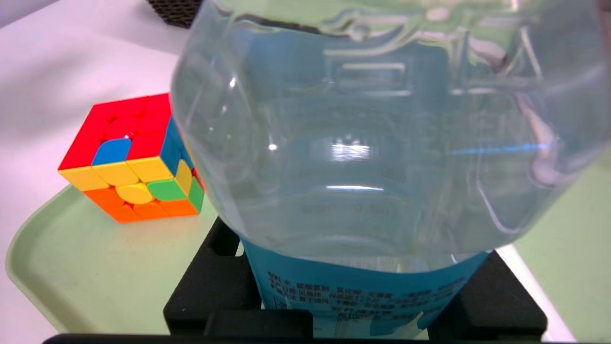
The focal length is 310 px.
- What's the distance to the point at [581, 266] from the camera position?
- Roughly 0.150 metres.
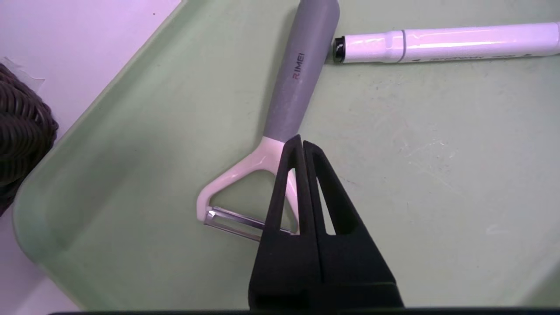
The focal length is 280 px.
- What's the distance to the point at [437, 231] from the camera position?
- Roughly 0.163 metres.
